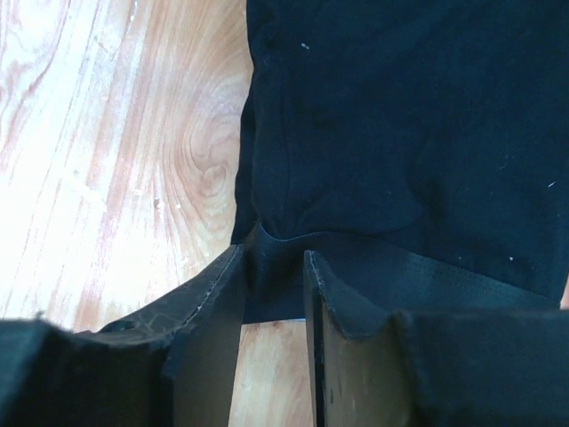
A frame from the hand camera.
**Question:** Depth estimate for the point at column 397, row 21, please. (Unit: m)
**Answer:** 0.166

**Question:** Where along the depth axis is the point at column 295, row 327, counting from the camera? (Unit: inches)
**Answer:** 7.0

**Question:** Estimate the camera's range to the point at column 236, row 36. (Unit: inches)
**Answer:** 6.7

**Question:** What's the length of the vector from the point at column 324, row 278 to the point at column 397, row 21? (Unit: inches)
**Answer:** 4.9

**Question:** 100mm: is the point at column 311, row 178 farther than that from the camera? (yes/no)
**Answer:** yes

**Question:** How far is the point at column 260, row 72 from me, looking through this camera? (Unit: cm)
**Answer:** 15.6

